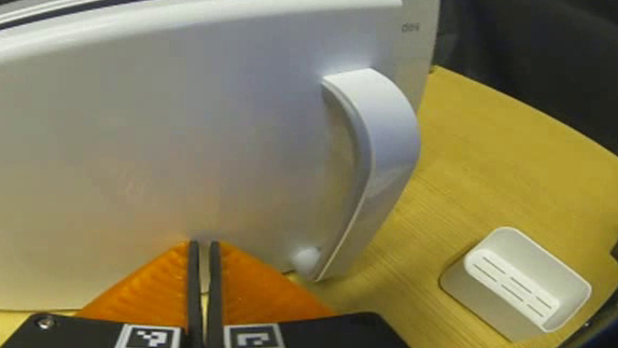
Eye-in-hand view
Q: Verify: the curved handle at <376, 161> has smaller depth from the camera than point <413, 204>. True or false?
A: True.
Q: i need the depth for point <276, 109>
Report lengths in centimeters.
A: Close to 12 centimeters.
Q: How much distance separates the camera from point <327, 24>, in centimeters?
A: Around 10 centimeters.
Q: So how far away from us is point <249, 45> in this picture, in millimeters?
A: 97 millimeters, roughly.
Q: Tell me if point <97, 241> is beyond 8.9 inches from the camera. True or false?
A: False.
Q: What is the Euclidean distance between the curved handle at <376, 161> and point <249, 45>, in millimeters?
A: Straight line: 63 millimeters.
